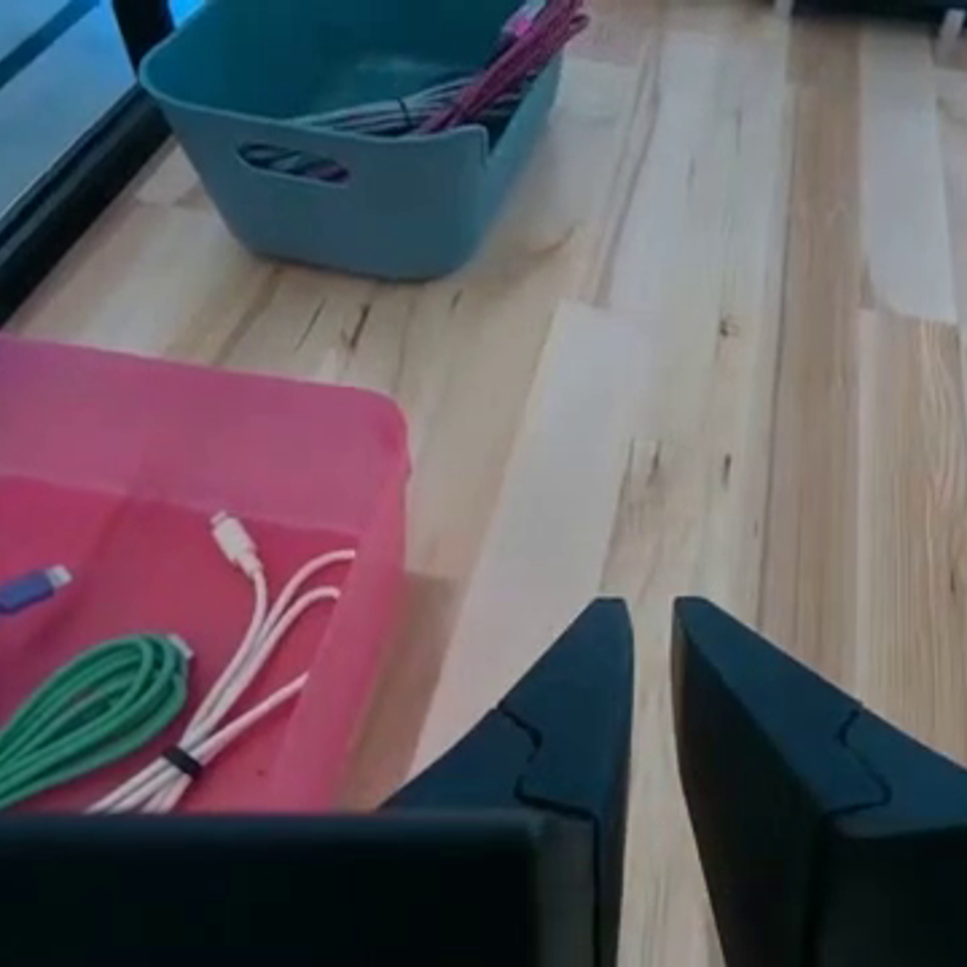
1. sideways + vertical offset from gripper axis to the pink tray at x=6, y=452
left by 21.3 cm / down by 3.6 cm
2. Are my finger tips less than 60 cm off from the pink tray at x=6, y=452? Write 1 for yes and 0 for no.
1
